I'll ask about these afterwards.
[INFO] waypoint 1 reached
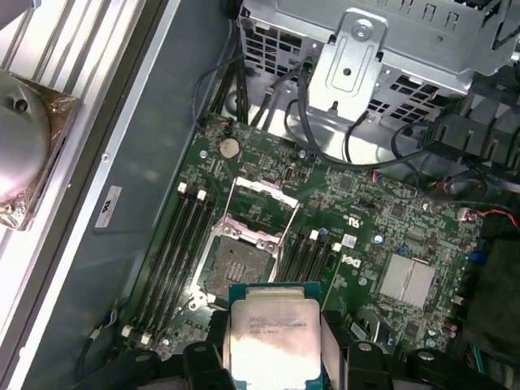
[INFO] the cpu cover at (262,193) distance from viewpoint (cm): 33
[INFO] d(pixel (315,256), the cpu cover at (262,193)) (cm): 8
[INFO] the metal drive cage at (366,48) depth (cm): 25
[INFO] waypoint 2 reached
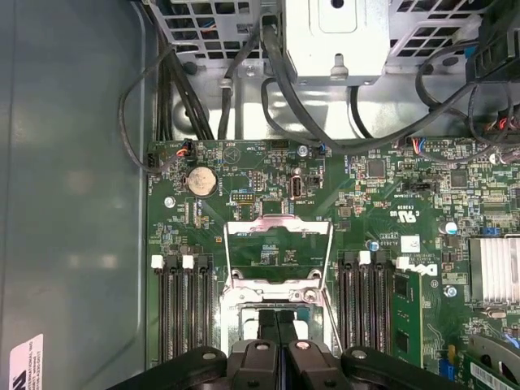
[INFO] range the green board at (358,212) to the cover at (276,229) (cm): 6
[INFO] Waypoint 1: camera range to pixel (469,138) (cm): 25
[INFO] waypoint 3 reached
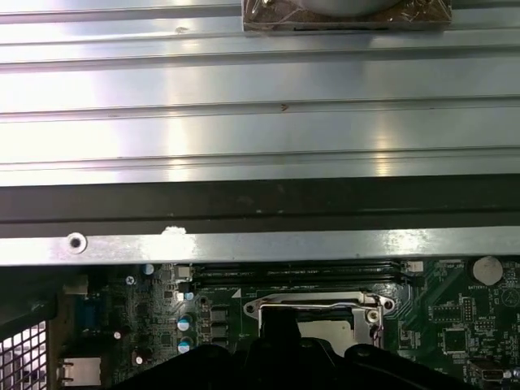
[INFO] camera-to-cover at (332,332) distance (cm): 21
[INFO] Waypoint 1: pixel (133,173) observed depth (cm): 23
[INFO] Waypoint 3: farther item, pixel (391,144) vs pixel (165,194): pixel (391,144)
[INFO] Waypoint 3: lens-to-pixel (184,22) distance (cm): 25
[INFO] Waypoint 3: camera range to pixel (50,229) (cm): 7
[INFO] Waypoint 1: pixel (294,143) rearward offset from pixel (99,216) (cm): 12
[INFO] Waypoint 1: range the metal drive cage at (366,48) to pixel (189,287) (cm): 27
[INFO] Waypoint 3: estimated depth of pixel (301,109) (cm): 25
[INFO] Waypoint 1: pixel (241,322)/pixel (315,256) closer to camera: pixel (241,322)
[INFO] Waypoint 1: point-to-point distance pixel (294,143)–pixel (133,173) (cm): 16
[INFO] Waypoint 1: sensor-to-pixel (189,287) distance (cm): 32
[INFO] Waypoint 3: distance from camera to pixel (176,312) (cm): 22
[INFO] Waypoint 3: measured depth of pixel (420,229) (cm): 7
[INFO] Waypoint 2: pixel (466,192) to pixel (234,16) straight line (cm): 19
